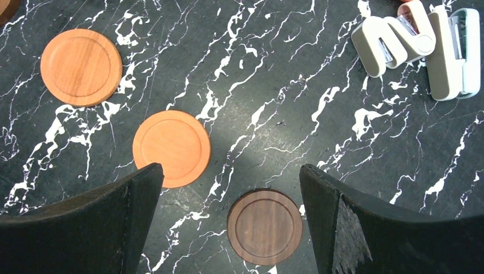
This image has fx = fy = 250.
**From which side should air be blown at the white stapler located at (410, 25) to move it away from the photo's middle, left or right?**
left

**If this photo were cropped to just its right half, would most of the white stapler survive the crop?**
yes

